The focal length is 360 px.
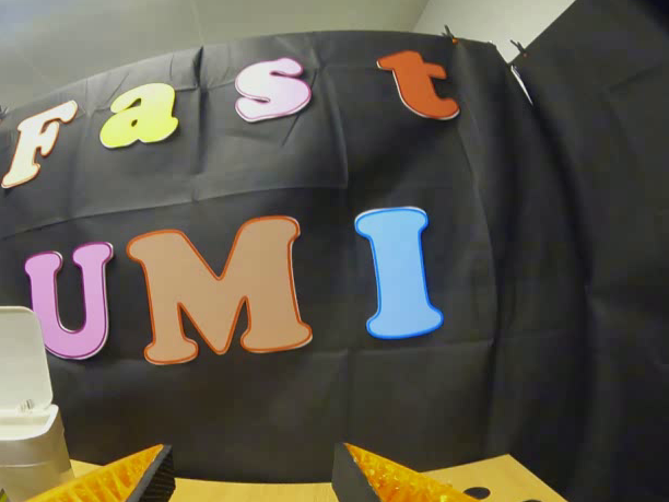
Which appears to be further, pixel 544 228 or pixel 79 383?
pixel 544 228

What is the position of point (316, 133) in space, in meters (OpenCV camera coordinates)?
(-0.024, -0.266, 0.687)

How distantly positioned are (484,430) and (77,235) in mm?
955

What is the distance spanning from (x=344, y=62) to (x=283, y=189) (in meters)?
0.429

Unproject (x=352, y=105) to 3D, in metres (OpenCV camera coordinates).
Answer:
(0.055, -0.353, 0.717)

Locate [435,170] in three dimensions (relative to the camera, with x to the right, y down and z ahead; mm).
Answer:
(206, -187, 689)

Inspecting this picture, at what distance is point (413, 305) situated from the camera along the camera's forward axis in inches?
24.49

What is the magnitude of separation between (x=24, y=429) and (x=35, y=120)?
0.943 m

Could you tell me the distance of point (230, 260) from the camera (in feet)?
2.003

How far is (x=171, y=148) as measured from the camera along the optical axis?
2.240ft

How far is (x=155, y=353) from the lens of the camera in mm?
572

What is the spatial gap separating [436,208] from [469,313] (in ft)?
0.734

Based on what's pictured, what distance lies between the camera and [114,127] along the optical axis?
0.702 metres

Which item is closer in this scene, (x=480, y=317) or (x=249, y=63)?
(x=480, y=317)

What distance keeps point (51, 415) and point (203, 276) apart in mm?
372

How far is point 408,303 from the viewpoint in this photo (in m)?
0.622

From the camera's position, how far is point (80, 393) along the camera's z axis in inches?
21.57

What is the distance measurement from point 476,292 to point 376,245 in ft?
0.690

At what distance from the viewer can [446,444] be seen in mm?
577

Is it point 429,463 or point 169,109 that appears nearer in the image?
point 429,463

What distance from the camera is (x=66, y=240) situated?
0.619 metres
